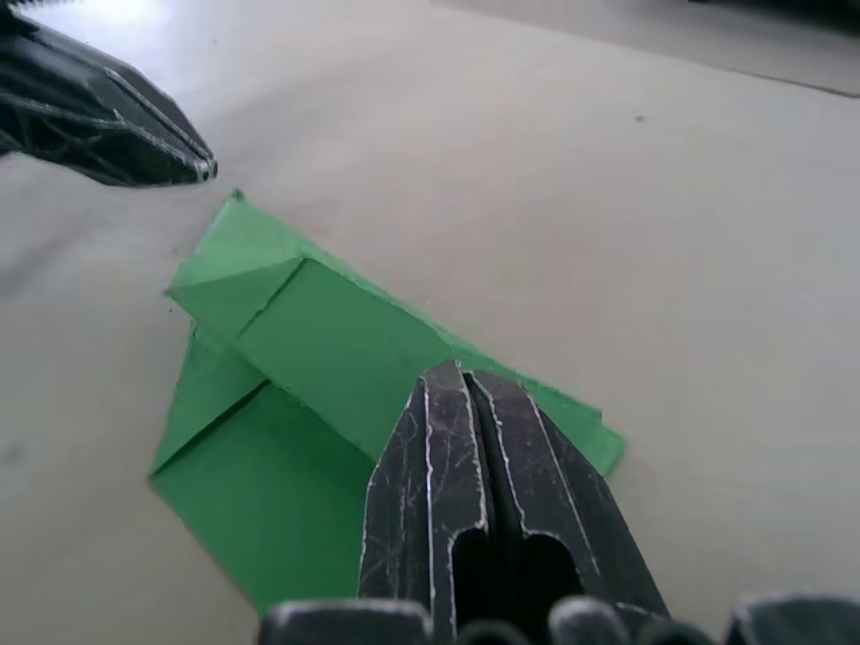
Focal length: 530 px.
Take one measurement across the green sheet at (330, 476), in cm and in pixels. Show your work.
True size ≈ 6.7 cm
Opposite edges: (255, 602), (426, 319)
Size in pixels = sqrt((426 - 255)^2 + (602 - 319)^2) = 331 px
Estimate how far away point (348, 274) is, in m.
0.154
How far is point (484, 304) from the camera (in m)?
0.142
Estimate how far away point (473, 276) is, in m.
0.149
